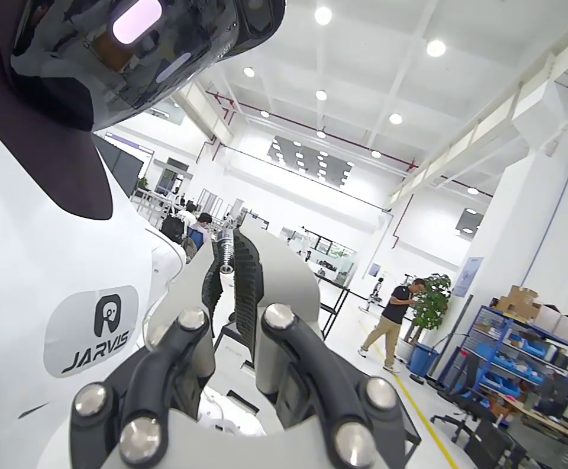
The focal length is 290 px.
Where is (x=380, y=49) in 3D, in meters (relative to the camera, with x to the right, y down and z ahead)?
(1.471, -2.866, 4.608)

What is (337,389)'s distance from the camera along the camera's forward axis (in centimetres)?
6.8

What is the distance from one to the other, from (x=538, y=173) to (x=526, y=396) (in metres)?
3.391

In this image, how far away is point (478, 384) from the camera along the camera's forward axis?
405.5 cm

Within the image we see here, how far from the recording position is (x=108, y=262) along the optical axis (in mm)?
218

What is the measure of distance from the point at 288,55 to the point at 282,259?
6.148 meters

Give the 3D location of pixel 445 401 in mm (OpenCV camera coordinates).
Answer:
(2575, 2672, 4606)

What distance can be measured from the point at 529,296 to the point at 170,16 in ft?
17.511

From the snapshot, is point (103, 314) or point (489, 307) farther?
point (489, 307)

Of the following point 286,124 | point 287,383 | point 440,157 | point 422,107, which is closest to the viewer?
point 287,383

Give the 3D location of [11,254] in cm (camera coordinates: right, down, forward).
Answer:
(-15.9, 1.1, 14.7)

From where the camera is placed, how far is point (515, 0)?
331.3 centimetres

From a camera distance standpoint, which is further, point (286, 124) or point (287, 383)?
point (286, 124)

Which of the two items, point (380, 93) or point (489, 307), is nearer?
point (489, 307)

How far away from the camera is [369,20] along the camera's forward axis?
4.214m

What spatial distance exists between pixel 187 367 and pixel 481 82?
5.863 metres

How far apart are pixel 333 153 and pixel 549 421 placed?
6.292 m

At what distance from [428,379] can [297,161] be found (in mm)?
5644

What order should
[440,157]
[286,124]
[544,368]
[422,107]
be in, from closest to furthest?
[544,368]
[422,107]
[440,157]
[286,124]

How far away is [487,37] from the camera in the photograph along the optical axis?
3.867 m

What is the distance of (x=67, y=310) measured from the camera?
0.174 m

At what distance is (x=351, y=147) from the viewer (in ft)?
24.539

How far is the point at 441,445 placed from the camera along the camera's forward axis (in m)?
3.224
